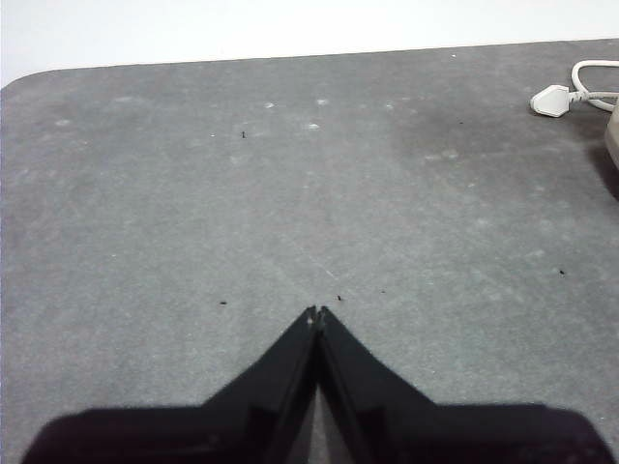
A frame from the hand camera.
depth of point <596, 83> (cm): 55.7
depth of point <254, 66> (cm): 65.3
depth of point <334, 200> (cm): 35.9
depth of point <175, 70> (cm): 64.6
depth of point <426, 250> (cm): 30.6
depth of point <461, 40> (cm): 70.3
